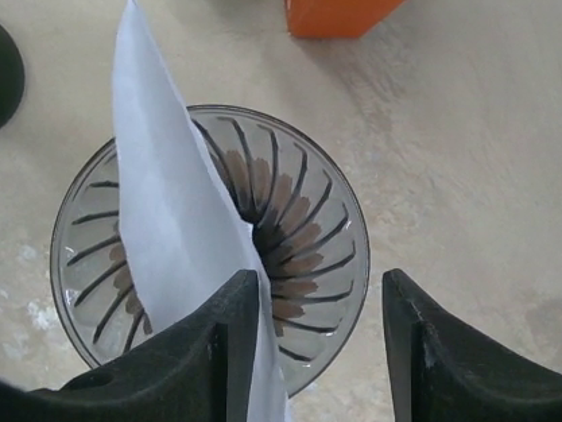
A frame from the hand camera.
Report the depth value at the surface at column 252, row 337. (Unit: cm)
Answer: Estimated at 13.1 centimetres.
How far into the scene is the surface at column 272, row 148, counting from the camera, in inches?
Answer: About 7.8 inches from the camera.
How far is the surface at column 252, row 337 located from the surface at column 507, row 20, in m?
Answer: 0.380 metres or so.
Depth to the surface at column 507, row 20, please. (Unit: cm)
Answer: 40.8 centimetres or so.
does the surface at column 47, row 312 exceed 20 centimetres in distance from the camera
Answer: Yes
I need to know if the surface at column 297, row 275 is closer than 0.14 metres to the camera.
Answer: No
